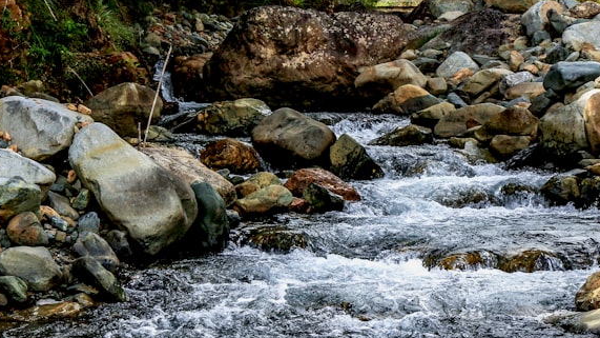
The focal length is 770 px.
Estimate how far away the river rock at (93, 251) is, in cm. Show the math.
Edge pixels: (73, 244), (119, 264)
Real size: about 31.8 cm
Apparent size = sqrt((119 - 73)^2 + (264 - 244)^2) = 50 px
Distance from the camera = focal length * real size / apparent size = 770 * 31.8 / 50 = 489.7 cm
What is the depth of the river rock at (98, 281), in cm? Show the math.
Edge pixels: (75, 261), (125, 298)
Real size: about 36.4 cm
Apparent size = sqrt((125 - 75)^2 + (298 - 261)^2) = 62 px
Distance from the camera = focal length * real size / apparent size = 770 * 36.4 / 62 = 452.1 cm
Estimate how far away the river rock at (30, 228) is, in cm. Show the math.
Edge pixels: (6, 234), (48, 234)
Real size: about 25.3 cm
Apparent size = 48 - 6 = 42 px
Distance from the camera = focal length * real size / apparent size = 770 * 25.3 / 42 = 463.8 cm
